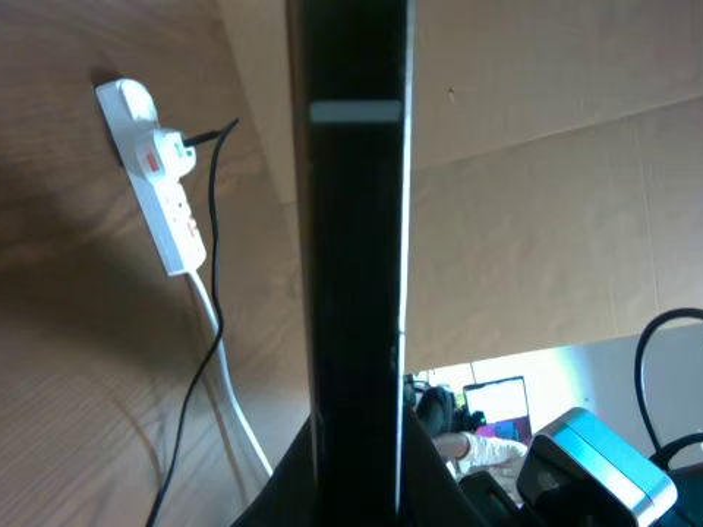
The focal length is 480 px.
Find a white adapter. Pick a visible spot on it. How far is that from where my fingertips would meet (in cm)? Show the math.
Where the fingertips would meet: at (359, 432), depth: about 9.5 cm
White adapter: at (157, 155), depth: about 46.7 cm
Forward = object depth - fingertip depth = 46.7 - 9.5 = 37.2 cm
Right of the fingertips: about -20.3 cm
Down from the fingertips: about -14.1 cm
Total distance = sqrt(forward^2 + right^2 + down^2) = sqrt(37.2^2 + (-20.3)^2 + (-14.1)^2) = 44.7 cm
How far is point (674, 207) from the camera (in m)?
0.84
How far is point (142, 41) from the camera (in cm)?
57.6
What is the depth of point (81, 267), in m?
0.40
